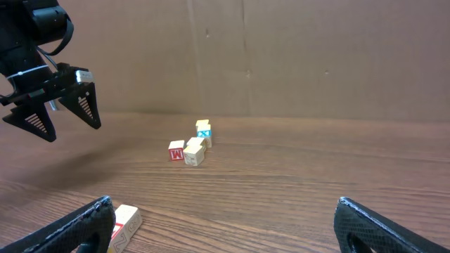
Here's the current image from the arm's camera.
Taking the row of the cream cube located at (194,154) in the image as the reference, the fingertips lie below it.
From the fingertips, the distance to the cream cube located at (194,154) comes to 35 cm.
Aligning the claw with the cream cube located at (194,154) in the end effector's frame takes 6 cm to the left and 16 cm down.
